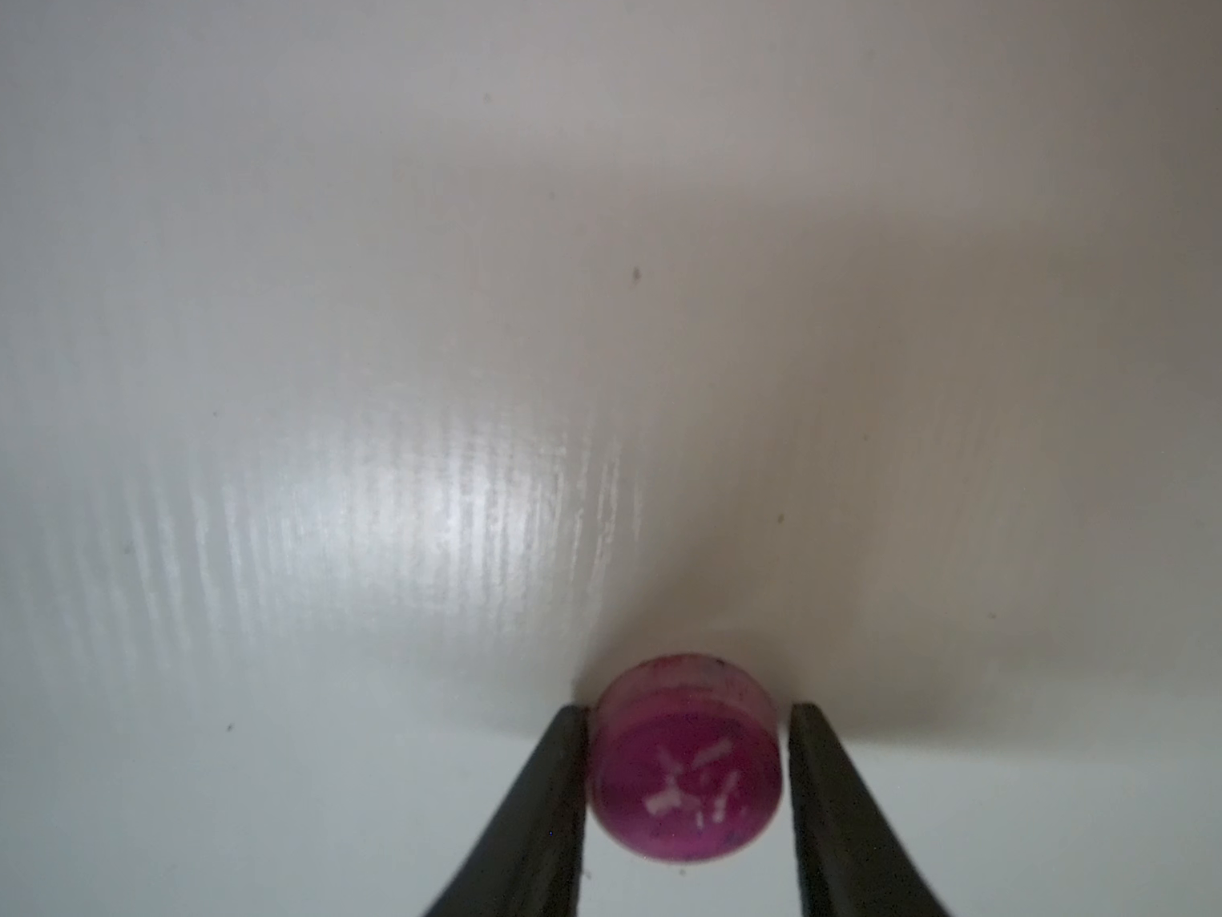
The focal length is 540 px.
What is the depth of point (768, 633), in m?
0.093
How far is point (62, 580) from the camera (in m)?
0.081
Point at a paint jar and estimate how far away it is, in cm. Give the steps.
Position in the image: (687, 747)
Edges: (590, 758), (780, 758)
Size in the image = 780 - 590 = 190 px
True size ≈ 3.1 cm
Depth = focal length * true size / size in the image = 540 * 3.1 / 190 = 8.8 cm
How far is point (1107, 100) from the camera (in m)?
0.070
